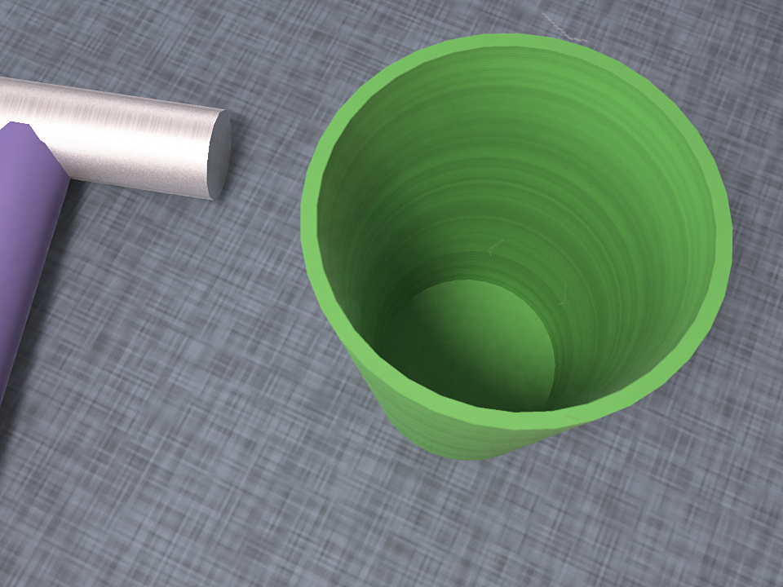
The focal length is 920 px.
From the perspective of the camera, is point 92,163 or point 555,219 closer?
point 555,219

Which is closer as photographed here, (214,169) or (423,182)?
(423,182)

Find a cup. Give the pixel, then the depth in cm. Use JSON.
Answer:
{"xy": [513, 240], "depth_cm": 24.6}

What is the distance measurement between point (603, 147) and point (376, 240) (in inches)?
2.26

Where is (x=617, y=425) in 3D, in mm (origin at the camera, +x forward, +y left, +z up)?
(261, -64, -37)

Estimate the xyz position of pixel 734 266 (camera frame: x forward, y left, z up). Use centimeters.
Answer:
(27.8, -10.3, 0.8)

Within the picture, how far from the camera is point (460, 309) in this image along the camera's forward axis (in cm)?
26.8

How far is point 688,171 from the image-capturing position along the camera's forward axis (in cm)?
17.7

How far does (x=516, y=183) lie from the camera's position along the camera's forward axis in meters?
0.223

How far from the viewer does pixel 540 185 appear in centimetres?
22.1

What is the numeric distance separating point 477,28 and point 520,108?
0.117 meters

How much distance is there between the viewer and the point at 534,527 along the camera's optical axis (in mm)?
252

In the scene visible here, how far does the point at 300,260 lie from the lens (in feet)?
0.909

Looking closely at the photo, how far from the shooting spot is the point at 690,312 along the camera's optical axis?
168mm

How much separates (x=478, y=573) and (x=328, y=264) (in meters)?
0.113

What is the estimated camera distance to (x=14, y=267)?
0.253 metres

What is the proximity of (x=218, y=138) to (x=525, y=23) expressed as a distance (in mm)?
111

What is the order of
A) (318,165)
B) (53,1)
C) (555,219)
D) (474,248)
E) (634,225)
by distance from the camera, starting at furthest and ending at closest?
(53,1), (474,248), (555,219), (634,225), (318,165)
